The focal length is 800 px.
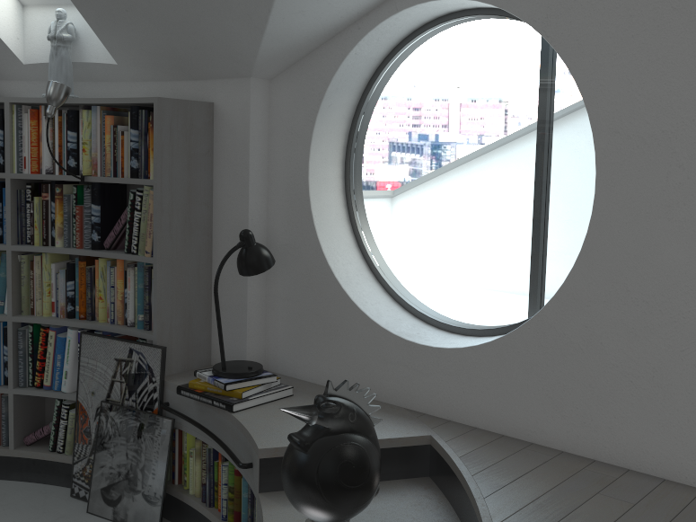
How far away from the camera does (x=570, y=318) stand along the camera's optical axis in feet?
9.81

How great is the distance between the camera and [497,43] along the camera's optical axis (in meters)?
33.2

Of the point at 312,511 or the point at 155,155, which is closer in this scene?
the point at 312,511

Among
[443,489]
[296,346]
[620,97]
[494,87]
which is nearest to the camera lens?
[620,97]

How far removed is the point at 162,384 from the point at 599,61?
2487mm

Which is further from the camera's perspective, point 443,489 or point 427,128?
point 427,128

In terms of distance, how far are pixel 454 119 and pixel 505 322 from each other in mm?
14030

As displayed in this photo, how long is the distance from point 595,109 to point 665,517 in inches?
55.7

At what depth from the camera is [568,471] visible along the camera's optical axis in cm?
286

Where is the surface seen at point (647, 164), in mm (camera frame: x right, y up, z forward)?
(1055, 338, 2746)

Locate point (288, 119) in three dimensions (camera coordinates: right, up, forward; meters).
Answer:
(-0.29, 0.69, 3.90)

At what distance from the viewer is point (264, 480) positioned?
10.0 feet

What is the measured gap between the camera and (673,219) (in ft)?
8.87

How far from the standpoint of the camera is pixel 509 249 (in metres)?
23.1

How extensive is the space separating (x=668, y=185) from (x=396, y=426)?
1.45 metres

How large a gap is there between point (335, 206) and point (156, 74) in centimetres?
120

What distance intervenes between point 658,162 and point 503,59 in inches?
1264

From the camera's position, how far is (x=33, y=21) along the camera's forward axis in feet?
14.2

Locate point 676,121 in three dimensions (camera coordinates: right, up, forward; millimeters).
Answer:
(1128, 477, 2668)

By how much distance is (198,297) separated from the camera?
4.12m

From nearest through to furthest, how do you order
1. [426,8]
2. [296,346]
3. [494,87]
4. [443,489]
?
1. [443,489]
2. [426,8]
3. [296,346]
4. [494,87]

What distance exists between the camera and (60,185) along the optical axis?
4.23 meters
